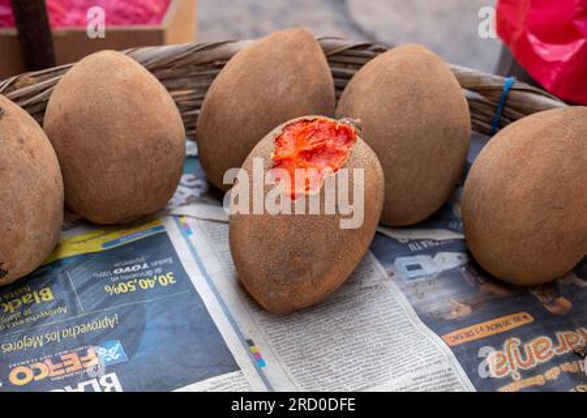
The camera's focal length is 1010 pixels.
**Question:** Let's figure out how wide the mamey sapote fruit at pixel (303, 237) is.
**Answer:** About 101 mm across.

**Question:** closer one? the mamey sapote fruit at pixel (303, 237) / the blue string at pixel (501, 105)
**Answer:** That would be the mamey sapote fruit.

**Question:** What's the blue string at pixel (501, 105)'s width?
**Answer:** 5 mm

